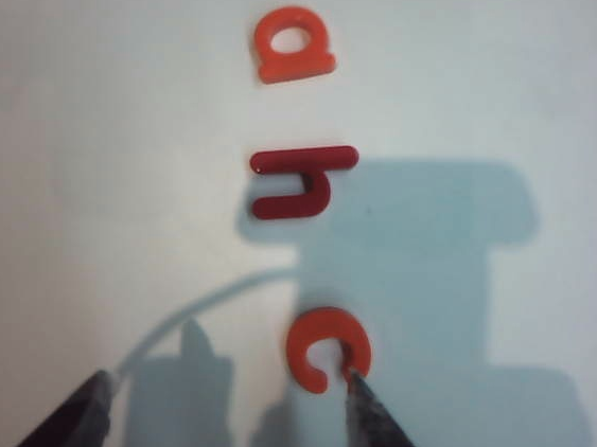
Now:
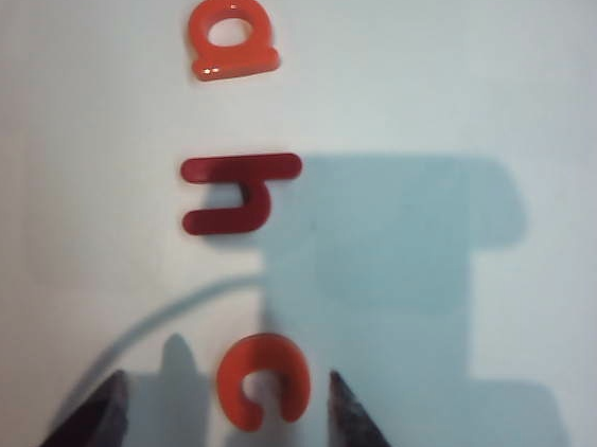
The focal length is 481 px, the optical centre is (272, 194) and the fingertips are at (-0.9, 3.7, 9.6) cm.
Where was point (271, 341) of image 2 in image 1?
[334, 313]
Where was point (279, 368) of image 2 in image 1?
[342, 337]
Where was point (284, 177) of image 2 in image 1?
[342, 167]
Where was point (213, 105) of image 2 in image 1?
[276, 104]
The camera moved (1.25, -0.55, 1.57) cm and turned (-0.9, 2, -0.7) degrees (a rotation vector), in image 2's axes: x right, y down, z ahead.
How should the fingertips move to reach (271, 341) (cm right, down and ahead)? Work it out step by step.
Match in image 1: (334, 313)
Lens distortion: small
With the camera's turn undone = (334, 313) rotated by (0.9, -2, 0.7) degrees = (315, 305)
Parallax in x = 315 - 271 = 44 px
Pixels from centre = 315 - 272 = 43 px
Depth = (focal length × move right - pixels from centre × move ahead) / parallax = (481 × 1.25 - 43 × 1.57) / 44 = (601.25 - 67.51) / 44 = 533.74 / 44 = 12.1 cm
Right of the camera = (x - centre x) × depth / focal length = (271 - 272) × 12.1 / 481 = 0.0 cm
Down from the camera = (y - centre y) × depth / focal length = (341 - 194) × 12.1 / 481 = 3.7 cm
Offset = (right, down, depth) - fingertips = (0.0, 3.7, 12.1) - (-0.9, 3.7, 9.6) = (0.9, 0.0, 2.5) cm
Would closing now pinch that exact spot? no
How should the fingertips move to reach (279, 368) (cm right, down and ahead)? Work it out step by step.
Match in image 1: (342, 337)
Lens distortion: small
With the camera's turn undone = (342, 337) rotated by (0.9, -2, 0.7) degrees = (323, 329)
Parallax in x = 323 - 279 = 44 px
Pixels from centre = 323 - 272 = 51 px
Depth = (focal length × move right - pixels from centre × move ahead) / parallax = (481 × 1.25 - 51 × 1.57) / 44 = (601.25 - 80.07) / 44 = 521.18 / 44 = 11.8 cm
Right of the camera = (x - centre x) × depth / focal length = (279 - 272) × 11.8 / 481 = 0.2 cm
Down from the camera = (y - centre y) × depth / focal length = (368 - 194) × 11.8 / 481 = 4.3 cm
Offset = (right, down, depth) - fingertips = (0.2, 4.3, 11.8) - (-0.9, 3.7, 9.6) = (1.1, 0.6, 2.2) cm
Would closing now pinch that exact spot? no
